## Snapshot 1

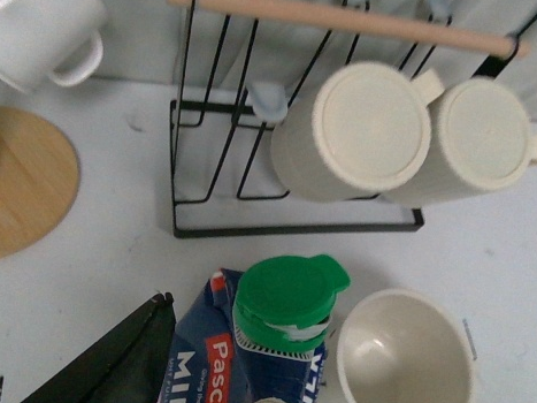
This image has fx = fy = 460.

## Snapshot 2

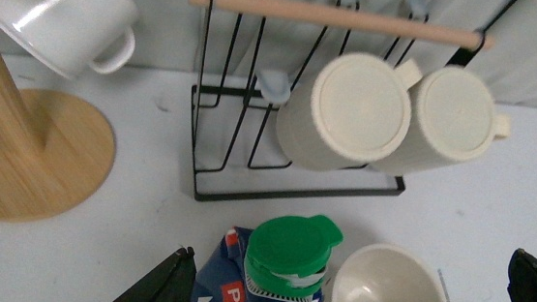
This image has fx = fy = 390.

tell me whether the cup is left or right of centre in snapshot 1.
left
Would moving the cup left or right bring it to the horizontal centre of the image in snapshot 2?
right
